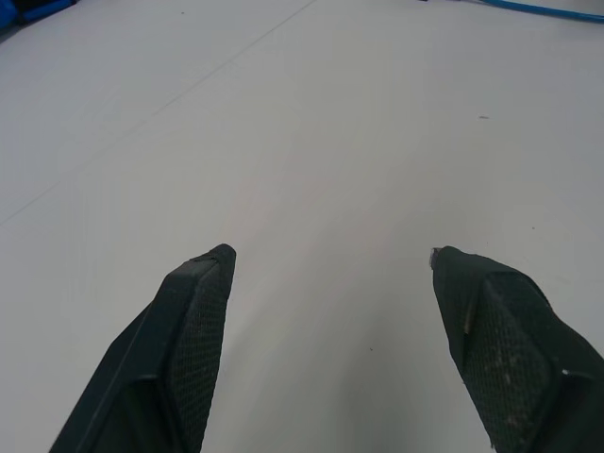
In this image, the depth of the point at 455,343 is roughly 8 centimeters.
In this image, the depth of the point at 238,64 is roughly 34 centimeters.
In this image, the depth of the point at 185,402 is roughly 7 centimeters.
